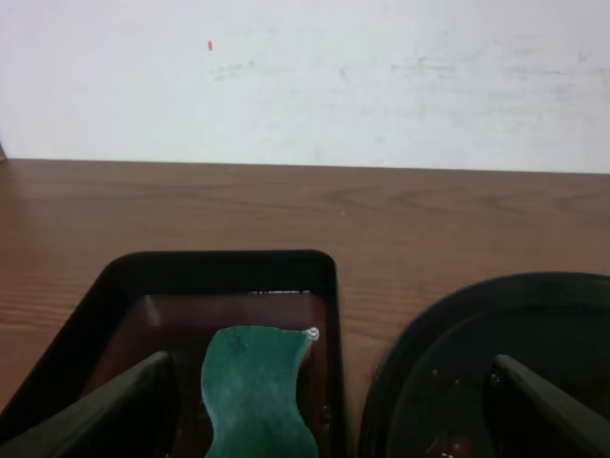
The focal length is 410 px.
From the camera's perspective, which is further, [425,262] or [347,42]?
[347,42]

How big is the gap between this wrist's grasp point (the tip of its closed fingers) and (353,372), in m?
0.210

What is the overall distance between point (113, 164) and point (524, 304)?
56.6cm

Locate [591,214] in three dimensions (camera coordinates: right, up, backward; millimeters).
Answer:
(341, 17, -465)

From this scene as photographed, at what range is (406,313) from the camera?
33.9 cm

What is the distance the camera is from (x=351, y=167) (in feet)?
1.952

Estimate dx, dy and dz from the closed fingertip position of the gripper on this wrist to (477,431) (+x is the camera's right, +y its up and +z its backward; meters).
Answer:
(0.101, -0.091, -0.151)

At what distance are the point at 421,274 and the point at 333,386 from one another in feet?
0.495

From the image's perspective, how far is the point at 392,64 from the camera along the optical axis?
51.6cm

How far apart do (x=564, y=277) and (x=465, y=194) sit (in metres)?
0.197

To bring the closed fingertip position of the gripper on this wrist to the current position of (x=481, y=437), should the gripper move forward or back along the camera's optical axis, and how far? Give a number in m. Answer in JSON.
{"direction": "forward", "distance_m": 0.149}

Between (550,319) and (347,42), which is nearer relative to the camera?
(550,319)

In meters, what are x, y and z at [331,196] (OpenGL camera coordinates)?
(0.034, 0.041, -0.518)

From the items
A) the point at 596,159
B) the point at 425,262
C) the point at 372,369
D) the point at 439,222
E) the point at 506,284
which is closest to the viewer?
the point at 372,369

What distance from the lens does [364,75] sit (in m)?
0.527

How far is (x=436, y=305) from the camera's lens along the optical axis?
0.325m

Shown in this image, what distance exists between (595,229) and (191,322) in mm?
432

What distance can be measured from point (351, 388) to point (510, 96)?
1.450ft

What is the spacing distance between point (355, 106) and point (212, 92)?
0.190 meters

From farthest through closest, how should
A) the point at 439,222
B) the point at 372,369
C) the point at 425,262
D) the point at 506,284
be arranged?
1. the point at 439,222
2. the point at 425,262
3. the point at 506,284
4. the point at 372,369

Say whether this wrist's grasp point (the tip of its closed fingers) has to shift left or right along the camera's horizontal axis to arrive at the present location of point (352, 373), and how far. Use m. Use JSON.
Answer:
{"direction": "right", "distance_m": 0.029}

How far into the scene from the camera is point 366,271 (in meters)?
0.387

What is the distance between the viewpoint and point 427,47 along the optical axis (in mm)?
503

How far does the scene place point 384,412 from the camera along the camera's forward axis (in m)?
0.255

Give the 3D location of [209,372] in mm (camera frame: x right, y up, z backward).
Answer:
(-60, -90, -263)

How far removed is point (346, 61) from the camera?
1.704ft

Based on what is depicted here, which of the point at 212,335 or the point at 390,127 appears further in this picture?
the point at 390,127
